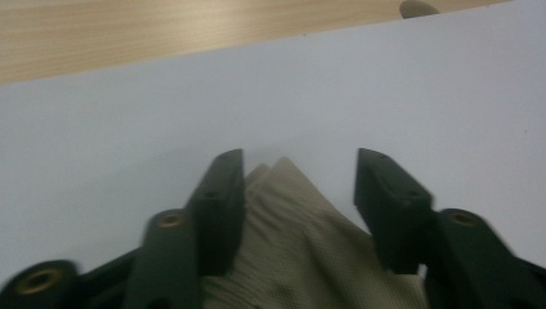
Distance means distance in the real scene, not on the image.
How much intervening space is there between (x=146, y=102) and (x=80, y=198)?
0.179ft

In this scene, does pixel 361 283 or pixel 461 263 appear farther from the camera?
pixel 361 283

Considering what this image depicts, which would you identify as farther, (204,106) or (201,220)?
(204,106)

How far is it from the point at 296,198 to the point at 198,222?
1.78 inches

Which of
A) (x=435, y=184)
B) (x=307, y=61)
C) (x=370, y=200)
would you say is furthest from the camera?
(x=307, y=61)

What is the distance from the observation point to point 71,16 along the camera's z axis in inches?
7.24

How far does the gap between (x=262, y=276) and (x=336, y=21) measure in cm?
21.9

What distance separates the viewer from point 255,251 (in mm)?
95

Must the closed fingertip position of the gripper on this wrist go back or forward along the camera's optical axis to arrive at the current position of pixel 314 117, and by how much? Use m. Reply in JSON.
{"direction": "forward", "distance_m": 0.044}

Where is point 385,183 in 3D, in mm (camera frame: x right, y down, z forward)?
(32, 8, 79)

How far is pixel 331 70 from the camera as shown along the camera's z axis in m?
0.178

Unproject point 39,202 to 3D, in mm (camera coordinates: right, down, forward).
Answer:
(-94, 19, 111)

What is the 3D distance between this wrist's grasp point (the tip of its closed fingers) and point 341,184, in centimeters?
3.8

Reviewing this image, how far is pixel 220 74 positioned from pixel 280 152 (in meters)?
0.058

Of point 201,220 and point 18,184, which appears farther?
point 18,184

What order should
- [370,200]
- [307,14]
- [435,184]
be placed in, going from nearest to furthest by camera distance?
[370,200], [435,184], [307,14]

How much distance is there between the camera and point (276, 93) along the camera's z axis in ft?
0.527

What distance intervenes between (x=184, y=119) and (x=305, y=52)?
0.091 metres

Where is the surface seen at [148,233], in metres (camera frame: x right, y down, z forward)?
(-0.028, 0.018, 0.064)

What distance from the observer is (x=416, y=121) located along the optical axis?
0.172 meters

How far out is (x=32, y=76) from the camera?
0.159m

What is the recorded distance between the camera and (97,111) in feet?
0.441

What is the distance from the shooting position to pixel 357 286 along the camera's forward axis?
91 millimetres

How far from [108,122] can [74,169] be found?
0.086 ft

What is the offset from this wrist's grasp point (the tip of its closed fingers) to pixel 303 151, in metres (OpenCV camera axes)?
(0.006, -0.009, 0.033)

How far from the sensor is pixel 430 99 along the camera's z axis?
0.184m

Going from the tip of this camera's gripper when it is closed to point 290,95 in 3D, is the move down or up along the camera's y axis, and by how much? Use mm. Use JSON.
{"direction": "up", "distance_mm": 42}
